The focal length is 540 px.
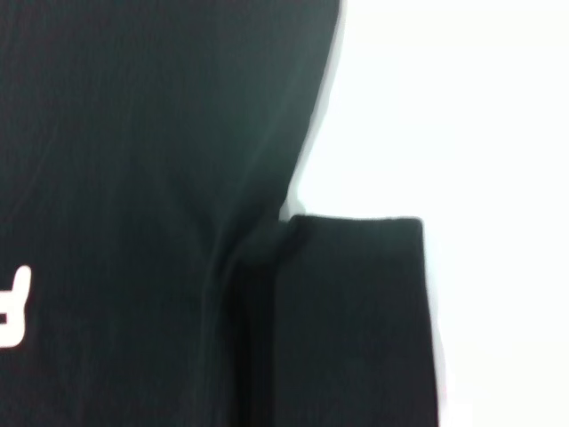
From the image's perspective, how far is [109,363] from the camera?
0.286 meters

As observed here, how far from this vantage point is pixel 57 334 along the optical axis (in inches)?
11.97

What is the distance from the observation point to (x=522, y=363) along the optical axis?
0.216 meters

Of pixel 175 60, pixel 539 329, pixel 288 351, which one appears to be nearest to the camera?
pixel 539 329

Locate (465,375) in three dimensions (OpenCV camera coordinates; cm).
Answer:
(7.2, 6.6, 22.2)

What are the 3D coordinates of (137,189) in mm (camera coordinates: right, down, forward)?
(-88, -15, 311)

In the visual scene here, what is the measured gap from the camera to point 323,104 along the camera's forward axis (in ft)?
0.921

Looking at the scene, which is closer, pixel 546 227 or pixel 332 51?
pixel 546 227

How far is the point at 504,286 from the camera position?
22.5 centimetres

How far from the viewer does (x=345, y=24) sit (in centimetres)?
28.8

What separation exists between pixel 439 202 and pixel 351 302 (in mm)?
61

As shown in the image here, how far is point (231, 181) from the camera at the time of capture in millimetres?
287

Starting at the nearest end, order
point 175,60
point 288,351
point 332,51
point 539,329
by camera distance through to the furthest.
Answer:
point 539,329
point 288,351
point 332,51
point 175,60

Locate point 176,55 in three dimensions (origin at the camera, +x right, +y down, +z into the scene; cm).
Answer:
(-6.8, -9.6, 32.6)

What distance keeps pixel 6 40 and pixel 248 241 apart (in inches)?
10.56

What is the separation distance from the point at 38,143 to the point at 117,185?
7.6cm

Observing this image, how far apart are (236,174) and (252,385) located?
107mm

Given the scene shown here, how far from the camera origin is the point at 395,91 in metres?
0.267

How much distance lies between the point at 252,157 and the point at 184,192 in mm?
46

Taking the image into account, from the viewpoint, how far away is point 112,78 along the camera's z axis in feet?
1.121

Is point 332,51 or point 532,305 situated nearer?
point 532,305

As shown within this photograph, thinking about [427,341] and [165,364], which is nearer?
[427,341]

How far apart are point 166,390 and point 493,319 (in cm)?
15.8
